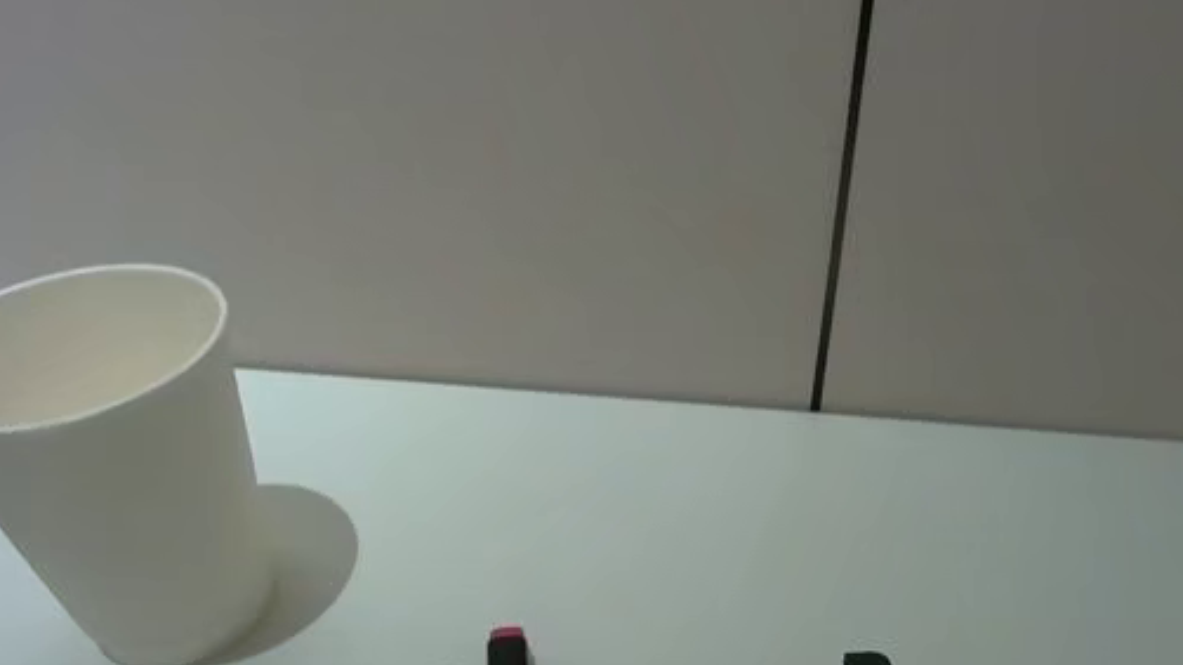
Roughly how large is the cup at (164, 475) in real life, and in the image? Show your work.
Real size ≈ 13.0 cm
Endpoints: (5, 288), (266, 595)
Apparent size = √((266 - 5)² + (595 - 288)²) = 403 px
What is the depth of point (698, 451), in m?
0.402
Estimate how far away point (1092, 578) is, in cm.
34.2
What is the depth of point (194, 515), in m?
0.286
